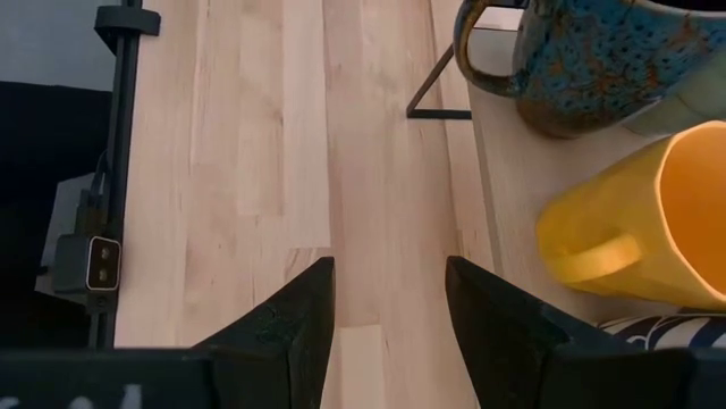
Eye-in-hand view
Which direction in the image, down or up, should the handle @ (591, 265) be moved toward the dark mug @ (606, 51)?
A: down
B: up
B
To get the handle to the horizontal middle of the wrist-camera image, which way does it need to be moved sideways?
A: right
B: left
B
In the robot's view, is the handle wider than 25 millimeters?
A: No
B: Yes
A
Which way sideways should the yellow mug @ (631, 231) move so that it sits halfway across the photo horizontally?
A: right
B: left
B
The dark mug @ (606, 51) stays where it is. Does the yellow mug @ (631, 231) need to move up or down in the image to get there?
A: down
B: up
B
